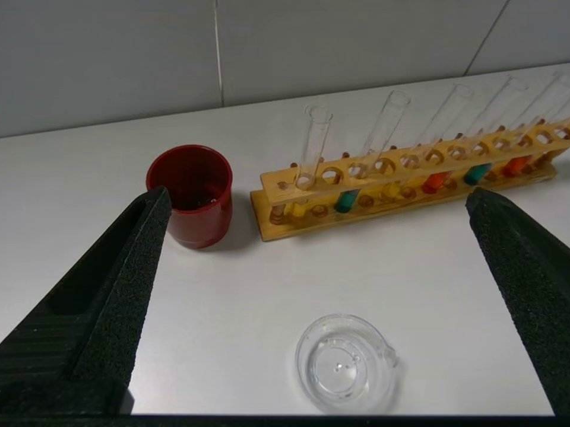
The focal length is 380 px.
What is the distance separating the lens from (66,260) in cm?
41.5

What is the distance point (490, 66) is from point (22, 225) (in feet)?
2.325

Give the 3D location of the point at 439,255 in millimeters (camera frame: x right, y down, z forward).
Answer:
(182, 50, 451)

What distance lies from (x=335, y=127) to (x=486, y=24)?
264 millimetres

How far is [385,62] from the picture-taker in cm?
55.5

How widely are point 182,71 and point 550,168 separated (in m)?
0.506

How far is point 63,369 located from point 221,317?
0.341 metres

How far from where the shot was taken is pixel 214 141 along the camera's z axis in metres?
0.511

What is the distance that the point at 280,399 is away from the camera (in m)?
0.361

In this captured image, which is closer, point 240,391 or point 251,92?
point 240,391

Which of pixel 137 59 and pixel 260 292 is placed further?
pixel 137 59

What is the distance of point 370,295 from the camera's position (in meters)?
0.420

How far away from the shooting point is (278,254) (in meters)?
0.436

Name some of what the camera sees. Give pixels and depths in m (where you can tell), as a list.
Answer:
- clear glass container [345,370]
- dark red cup [191,193]: 0.445 m

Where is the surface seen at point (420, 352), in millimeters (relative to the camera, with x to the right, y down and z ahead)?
(139, 143, 392)

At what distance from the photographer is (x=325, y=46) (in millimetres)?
504

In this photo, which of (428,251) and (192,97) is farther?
(192,97)

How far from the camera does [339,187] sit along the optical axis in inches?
15.02
